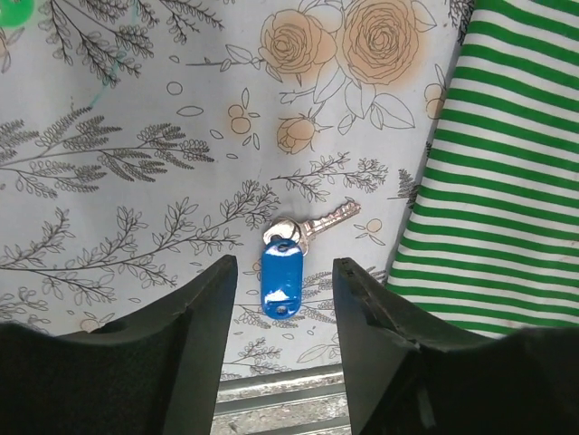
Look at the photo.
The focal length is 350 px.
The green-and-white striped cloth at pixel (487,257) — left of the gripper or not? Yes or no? No.
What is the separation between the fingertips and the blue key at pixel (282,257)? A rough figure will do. 0.03 m.
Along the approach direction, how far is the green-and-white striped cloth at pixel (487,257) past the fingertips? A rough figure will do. 0.03 m.
